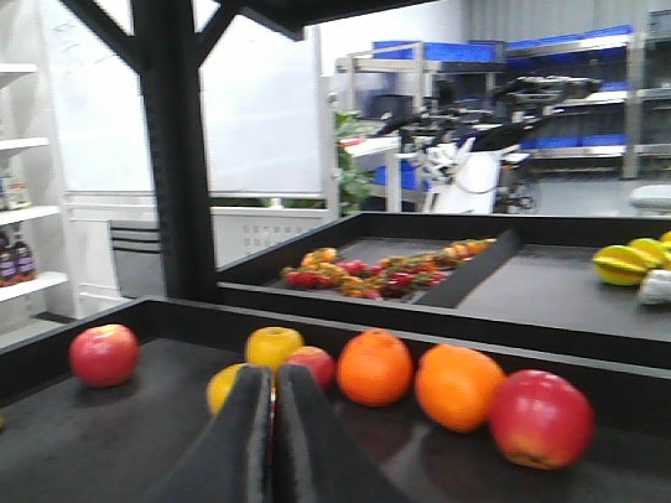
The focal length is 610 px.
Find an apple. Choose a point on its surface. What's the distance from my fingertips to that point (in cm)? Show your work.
Where the fingertips would meet: at (270, 410), depth ≈ 12.0 cm
Apple: at (540, 415), depth ≈ 58.9 cm
Forward = object depth - fingertip depth = 58.9 - 12.0 = 46.9 cm
Right of the fingertips ≈ 25.8 cm
Down from the fingertips ≈ 12.1 cm
Straight-line distance = √(forward² + right² + down²) = √(46.9² + 25.8² + 12.1²) = 54.9 cm
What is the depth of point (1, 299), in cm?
252.3
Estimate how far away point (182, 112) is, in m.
1.034
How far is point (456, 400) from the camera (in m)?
0.668
